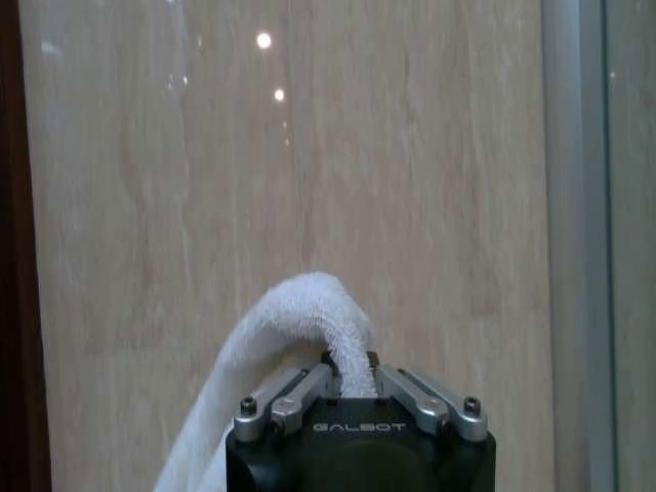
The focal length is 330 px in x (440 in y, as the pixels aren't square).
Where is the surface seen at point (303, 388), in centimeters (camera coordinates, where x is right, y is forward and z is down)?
(-1.3, 14.5, 4.6)

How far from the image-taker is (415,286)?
0.341 meters

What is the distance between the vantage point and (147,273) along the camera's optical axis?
1.045ft

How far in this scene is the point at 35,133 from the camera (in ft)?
1.013

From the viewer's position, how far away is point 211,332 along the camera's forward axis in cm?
32.4

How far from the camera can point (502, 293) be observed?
0.350 meters

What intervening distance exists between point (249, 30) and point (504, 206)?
0.294 meters

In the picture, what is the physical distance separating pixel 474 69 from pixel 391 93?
9.1 centimetres

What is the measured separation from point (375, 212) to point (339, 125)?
0.075 metres

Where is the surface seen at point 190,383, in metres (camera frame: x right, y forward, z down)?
(-0.140, 0.322, 0.099)

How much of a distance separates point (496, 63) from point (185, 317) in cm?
37.3

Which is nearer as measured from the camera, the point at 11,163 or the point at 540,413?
the point at 11,163

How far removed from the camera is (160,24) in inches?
12.49

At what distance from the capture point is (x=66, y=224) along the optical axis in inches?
12.28

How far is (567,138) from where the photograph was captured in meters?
0.338

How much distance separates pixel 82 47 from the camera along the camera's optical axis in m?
0.311

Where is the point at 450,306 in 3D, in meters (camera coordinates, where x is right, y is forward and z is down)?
(0.122, 0.345, 0.045)

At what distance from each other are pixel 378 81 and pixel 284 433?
28.5 centimetres

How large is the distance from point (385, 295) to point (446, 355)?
0.262 ft
